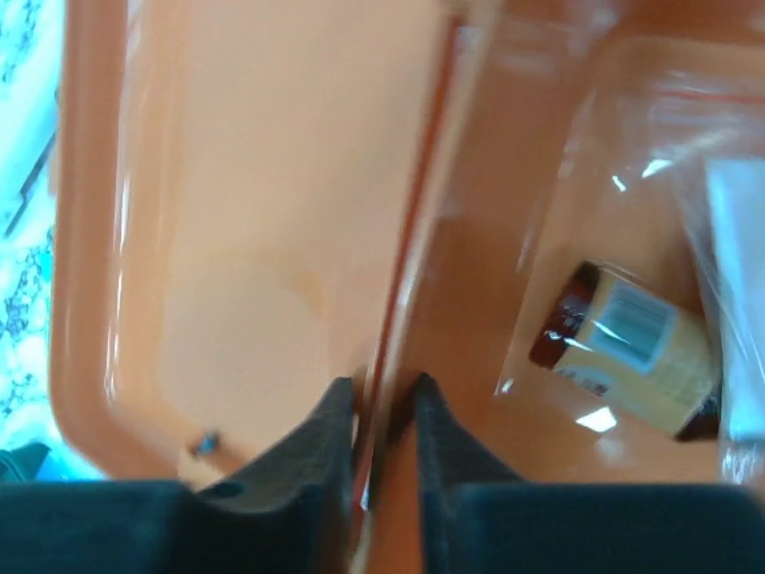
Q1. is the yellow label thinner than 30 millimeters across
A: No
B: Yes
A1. A: No

